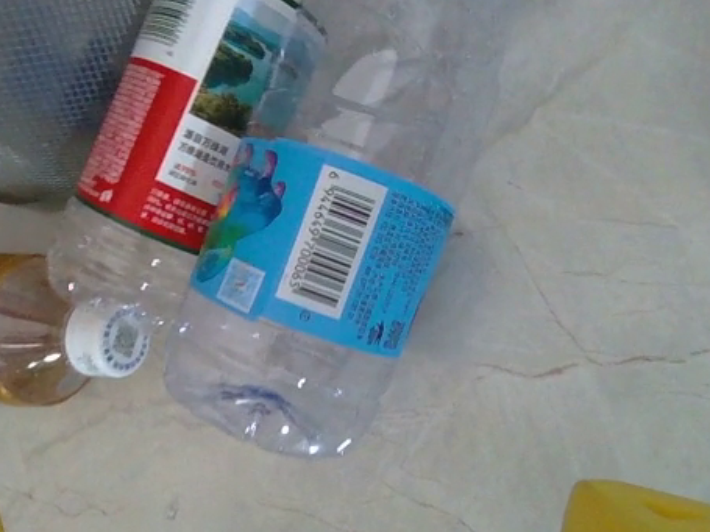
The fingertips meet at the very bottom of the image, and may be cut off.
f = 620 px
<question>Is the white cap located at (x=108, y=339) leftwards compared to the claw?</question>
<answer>yep</answer>
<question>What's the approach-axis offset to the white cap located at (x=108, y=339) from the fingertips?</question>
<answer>12.6 centimetres</answer>
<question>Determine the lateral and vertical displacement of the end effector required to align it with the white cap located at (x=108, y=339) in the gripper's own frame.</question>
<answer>left: 6.2 centimetres and down: 4.6 centimetres</answer>
